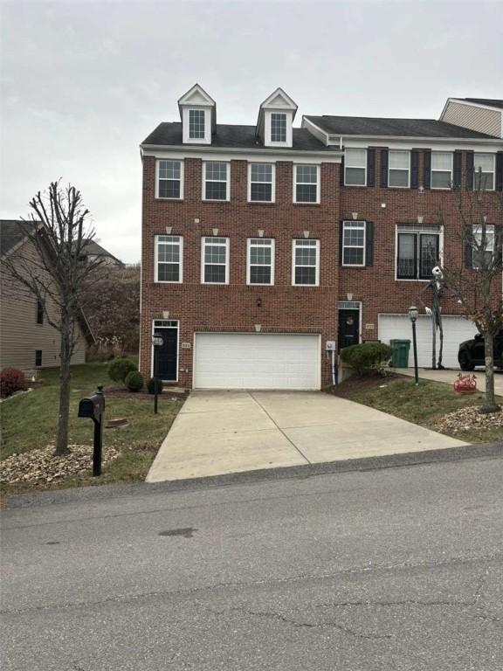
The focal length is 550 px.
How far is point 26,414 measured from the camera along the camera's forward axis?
1430cm

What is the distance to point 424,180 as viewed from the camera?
2133 centimetres

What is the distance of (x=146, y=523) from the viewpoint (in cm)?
565

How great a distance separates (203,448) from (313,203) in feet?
44.8

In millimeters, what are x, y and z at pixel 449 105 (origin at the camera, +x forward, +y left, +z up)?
(25938, -9275, 10790)

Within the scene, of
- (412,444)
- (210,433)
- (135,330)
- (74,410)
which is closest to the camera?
(412,444)

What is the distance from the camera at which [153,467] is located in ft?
27.0

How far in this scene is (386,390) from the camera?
15141mm

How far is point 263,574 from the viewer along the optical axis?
414cm

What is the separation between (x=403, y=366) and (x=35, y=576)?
17.4m

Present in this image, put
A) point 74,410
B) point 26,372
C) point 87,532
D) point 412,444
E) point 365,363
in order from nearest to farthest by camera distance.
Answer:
point 87,532 < point 412,444 < point 74,410 < point 365,363 < point 26,372

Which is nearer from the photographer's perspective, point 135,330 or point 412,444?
point 412,444

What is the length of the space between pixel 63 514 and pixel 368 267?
56.2 feet

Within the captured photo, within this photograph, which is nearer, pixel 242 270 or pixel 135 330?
pixel 242 270

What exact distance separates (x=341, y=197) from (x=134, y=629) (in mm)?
19745

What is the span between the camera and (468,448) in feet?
26.8

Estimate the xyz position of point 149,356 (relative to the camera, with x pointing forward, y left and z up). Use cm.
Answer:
(2023, 372, -75)

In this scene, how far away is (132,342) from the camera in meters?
39.8

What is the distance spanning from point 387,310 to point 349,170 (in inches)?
220

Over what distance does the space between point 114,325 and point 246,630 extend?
38614 millimetres

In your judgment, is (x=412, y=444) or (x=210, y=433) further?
(x=210, y=433)

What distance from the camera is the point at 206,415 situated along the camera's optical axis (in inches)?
523

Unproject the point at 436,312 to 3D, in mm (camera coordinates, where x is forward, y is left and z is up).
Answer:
(20953, -6996, 877)
